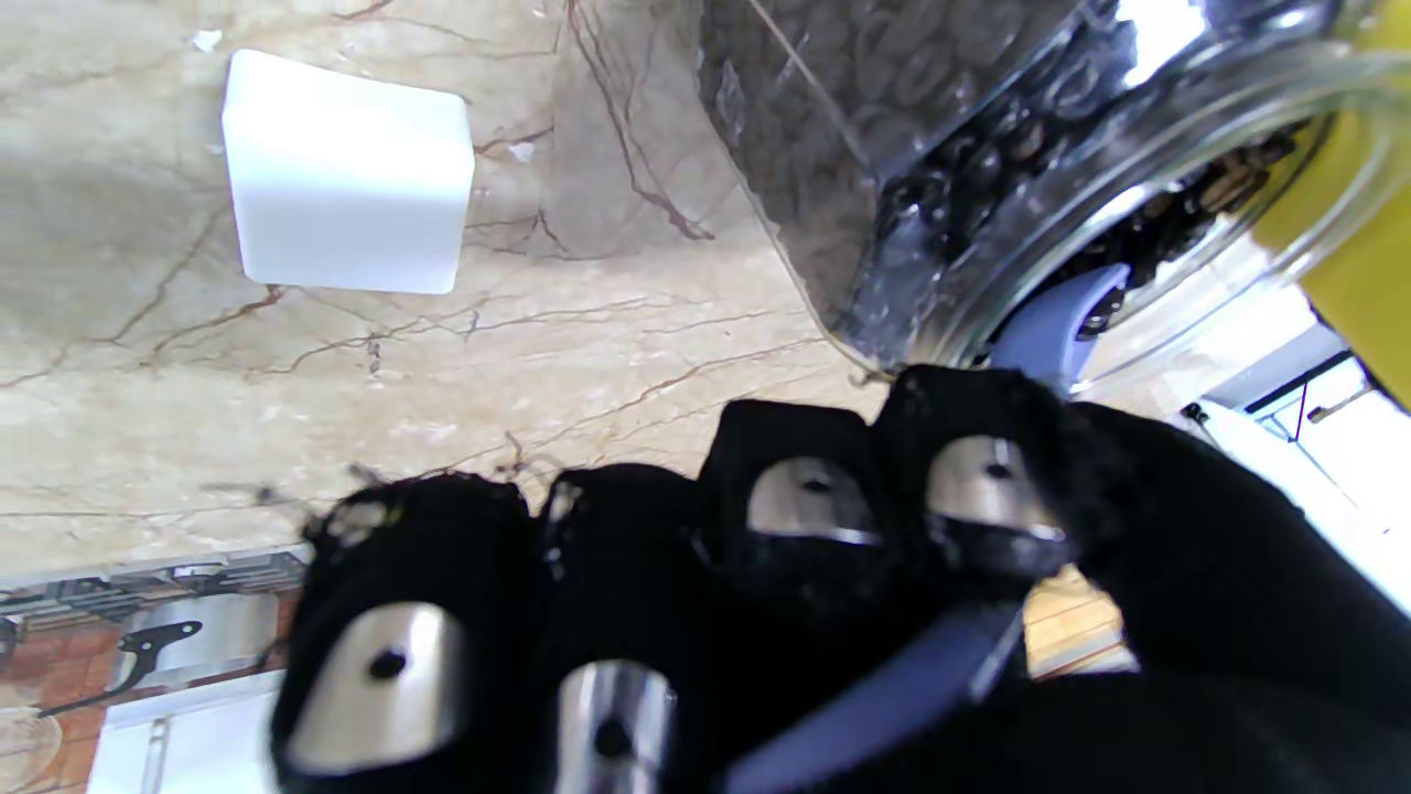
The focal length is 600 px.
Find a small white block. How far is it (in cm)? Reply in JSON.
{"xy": [349, 156], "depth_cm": 16.0}
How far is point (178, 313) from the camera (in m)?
0.212
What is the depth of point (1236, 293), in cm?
14.4
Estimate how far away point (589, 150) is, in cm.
21.0
